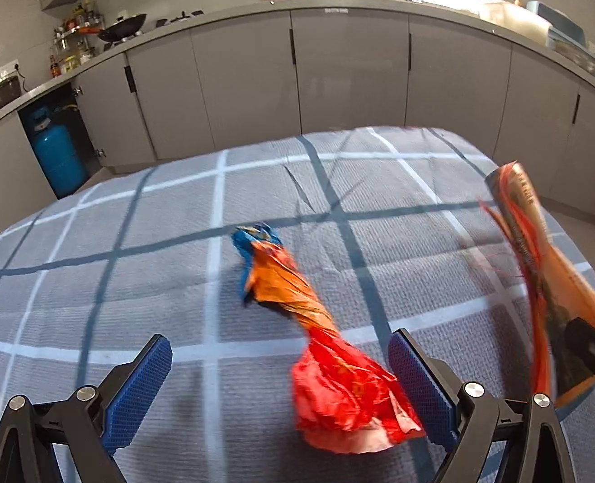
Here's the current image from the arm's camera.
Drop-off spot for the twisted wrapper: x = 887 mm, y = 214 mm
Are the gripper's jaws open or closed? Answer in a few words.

They are open.

What's the range from the camera to the checked tablecloth at (100,250) (inches)? Number only.

8.8

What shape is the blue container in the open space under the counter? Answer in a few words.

A cylinder with a rounded top.

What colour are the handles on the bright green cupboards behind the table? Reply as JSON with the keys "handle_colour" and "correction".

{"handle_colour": "black", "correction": "The cupboards are grey, not bright green."}

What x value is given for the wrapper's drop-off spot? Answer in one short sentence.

The x value given is 887 mm.

